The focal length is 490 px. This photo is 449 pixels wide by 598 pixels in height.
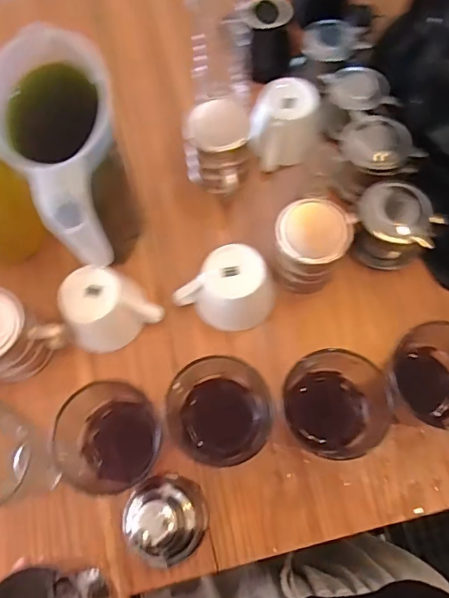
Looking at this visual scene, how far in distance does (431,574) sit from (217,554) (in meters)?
0.242

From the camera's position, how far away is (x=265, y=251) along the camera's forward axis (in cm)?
56.8

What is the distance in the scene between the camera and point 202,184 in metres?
0.606

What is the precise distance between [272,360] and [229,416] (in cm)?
8.0

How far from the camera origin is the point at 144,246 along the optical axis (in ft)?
1.894

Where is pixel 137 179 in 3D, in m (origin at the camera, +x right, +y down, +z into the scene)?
(-0.110, -0.150, 0.613)

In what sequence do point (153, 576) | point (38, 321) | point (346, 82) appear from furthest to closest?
point (346, 82) > point (38, 321) > point (153, 576)

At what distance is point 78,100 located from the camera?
1.474 ft

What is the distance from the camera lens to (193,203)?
59.8cm

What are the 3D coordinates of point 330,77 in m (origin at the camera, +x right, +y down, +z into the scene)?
(0.127, -0.265, 0.584)

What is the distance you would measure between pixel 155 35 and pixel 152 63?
0.050 metres

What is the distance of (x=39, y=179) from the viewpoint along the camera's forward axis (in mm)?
369

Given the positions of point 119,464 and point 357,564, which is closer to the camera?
point 119,464

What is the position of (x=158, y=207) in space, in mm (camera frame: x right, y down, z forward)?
(-81, -112, 597)

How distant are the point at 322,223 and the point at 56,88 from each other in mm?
276

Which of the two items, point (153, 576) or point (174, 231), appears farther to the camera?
point (174, 231)

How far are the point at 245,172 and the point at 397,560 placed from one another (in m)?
0.486

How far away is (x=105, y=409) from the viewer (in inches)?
17.78

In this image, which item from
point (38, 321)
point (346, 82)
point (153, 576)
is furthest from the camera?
point (346, 82)

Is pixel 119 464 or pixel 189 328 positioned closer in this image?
pixel 119 464

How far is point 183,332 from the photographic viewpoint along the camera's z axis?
0.543 m

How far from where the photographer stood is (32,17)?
0.708 meters

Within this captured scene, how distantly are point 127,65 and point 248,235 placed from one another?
30.2 cm
